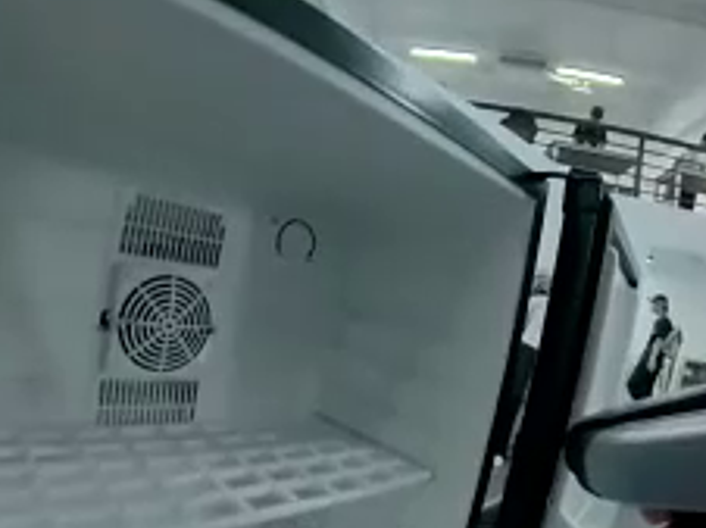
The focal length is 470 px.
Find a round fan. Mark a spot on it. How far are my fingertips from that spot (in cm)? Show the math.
Where the fingertips would meet: at (385, 522), depth ≈ 11.0 cm
Round fan: at (164, 320), depth ≈ 36.4 cm
Ahead = object depth - fingertip depth = 36.4 - 11.0 = 25.4 cm
Right of the fingertips ≈ -16.0 cm
Down from the fingertips ≈ -4.2 cm
Distance = √(ahead² + right² + down²) = √(25.4² + (-16.0)² + (-4.2)²) = 30.3 cm
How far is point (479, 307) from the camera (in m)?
0.374
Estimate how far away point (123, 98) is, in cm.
24.7
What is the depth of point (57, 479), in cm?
24.5
